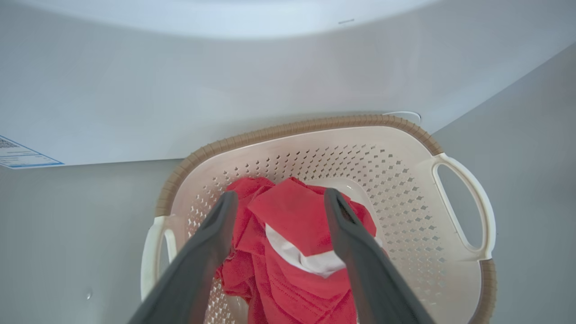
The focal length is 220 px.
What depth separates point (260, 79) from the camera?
18.0 centimetres

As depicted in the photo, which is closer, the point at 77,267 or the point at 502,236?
the point at 77,267

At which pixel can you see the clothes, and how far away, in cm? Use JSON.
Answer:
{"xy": [292, 216], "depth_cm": 16.4}

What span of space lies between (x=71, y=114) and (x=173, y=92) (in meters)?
0.098

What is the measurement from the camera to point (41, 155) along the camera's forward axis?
9.86 inches

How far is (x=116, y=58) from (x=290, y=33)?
114 millimetres

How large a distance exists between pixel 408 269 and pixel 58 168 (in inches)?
18.16

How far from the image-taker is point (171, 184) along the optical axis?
170 millimetres

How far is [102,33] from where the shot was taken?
12.0 centimetres

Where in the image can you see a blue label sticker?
(18, 157)

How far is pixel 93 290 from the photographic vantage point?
24.6cm

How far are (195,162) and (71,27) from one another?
0.366ft

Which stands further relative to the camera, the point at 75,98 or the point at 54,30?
the point at 75,98

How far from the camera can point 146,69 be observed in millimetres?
152

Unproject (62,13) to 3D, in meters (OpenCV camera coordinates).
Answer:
(-0.115, -0.073, 0.105)

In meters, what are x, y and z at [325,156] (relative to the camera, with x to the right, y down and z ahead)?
(0.049, 0.001, 0.278)

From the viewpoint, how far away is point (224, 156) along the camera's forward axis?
200 mm

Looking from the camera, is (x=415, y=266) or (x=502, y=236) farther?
(x=502, y=236)

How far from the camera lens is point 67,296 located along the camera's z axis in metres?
0.239
